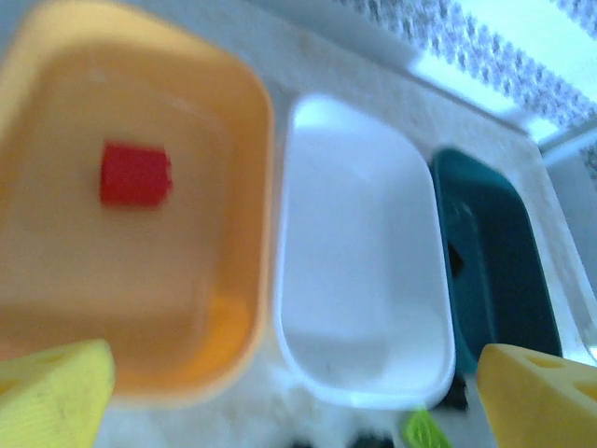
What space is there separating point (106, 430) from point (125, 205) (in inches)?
5.61

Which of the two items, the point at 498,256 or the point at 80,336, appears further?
the point at 498,256

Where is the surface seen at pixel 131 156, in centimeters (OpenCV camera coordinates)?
(-10.7, -4.7, 24.3)

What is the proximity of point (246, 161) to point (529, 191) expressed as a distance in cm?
55.2

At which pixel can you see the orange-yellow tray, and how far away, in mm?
(259,234), 239 mm

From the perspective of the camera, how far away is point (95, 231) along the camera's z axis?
244 mm

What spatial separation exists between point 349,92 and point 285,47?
0.10m

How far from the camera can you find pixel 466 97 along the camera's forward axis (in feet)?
2.06

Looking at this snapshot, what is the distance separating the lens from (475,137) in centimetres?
59.2

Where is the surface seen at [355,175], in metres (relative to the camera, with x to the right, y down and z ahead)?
(0.068, -0.056, 0.396)

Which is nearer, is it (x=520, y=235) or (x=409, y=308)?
(x=409, y=308)

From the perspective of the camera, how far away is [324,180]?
0.37 metres

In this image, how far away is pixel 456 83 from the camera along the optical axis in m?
0.60

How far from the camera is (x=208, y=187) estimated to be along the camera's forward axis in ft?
0.98

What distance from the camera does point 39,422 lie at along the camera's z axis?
2.69 inches

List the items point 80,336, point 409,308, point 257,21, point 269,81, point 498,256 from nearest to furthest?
point 80,336, point 409,308, point 269,81, point 257,21, point 498,256

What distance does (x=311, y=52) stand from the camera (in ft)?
1.47

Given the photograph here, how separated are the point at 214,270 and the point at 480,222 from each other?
371mm
